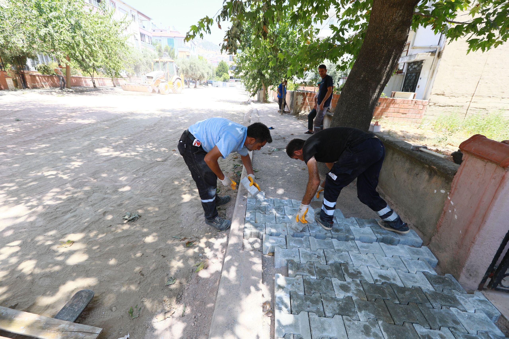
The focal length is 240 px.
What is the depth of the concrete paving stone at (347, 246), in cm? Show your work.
Edge pixels: (332, 239), (359, 252)
True size ~ 34.2 cm
Size in the image = sqrt((359 - 332)**2 + (252 - 239)**2) = 30 px
Depth = focal length * true size / size in the image = 240 * 34.2 / 30 = 273.6 cm
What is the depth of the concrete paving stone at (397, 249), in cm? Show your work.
Edge pixels: (378, 243), (411, 258)
True size ~ 40.2 cm
Size in the image = sqrt((411 - 378)**2 + (258 - 243)**2) = 36 px
Depth = focal length * true size / size in the image = 240 * 40.2 / 36 = 268.0 cm
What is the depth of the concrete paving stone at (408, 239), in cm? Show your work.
Edge pixels: (397, 235), (422, 240)
True size ~ 30.0 cm
Size in the image = sqrt((422 - 397)**2 + (240 - 235)**2) = 25 px
Depth = focal length * true size / size in the image = 240 * 30.0 / 25 = 288.0 cm
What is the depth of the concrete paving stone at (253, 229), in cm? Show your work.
Edge pixels: (243, 230), (265, 230)
True size ~ 26.3 cm
Size in the image = 265 - 243 = 22 px
Depth = focal length * true size / size in the image = 240 * 26.3 / 22 = 286.9 cm
